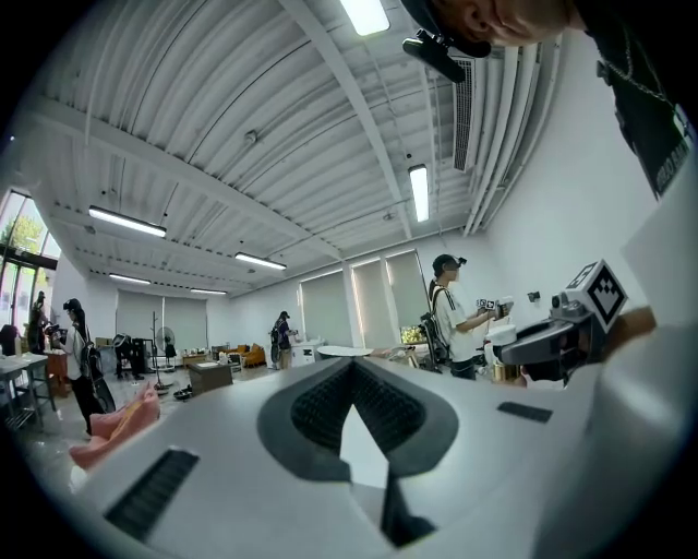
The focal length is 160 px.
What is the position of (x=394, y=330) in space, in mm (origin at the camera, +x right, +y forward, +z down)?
(1005, 3563, 1182)

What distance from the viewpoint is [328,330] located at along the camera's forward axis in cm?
419.8

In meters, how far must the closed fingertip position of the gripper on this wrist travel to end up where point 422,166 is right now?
1.921

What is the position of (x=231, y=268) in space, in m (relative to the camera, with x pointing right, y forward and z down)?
(-3.025, 3.680, -0.261)

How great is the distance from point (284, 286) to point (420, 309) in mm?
3907

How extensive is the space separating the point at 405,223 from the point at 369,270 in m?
1.607

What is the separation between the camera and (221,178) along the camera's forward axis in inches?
56.16

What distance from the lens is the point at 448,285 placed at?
122.9 cm

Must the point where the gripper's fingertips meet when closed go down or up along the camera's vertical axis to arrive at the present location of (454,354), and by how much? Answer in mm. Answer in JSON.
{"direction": "down", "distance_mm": 497}

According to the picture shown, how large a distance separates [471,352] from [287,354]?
4082 mm

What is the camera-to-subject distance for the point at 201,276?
3784 mm

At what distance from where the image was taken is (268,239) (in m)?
2.954

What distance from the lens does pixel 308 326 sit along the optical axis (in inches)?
176.62

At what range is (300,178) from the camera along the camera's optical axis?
5.745 ft

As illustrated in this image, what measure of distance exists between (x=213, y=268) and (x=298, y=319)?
103.95 inches

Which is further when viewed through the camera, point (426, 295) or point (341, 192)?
point (426, 295)

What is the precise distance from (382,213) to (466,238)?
2.023m

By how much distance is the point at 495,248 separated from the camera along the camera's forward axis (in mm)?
2640

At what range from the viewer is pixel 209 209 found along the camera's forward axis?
5.873 ft

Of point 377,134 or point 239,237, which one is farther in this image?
point 239,237

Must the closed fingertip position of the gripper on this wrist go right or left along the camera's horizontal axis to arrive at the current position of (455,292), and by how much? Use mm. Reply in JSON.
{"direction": "right", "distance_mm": 799}

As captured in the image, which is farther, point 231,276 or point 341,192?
point 231,276

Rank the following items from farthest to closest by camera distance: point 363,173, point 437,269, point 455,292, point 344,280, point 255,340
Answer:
point 255,340 > point 344,280 > point 363,173 > point 437,269 > point 455,292

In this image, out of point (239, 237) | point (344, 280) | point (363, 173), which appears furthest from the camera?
point (344, 280)

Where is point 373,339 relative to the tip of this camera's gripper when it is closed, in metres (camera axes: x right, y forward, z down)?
(0.551, 3.627, 1.389)

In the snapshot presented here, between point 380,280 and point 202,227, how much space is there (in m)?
3.725

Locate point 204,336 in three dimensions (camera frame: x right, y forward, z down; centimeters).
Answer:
(-471.0, 412.9, 190.3)
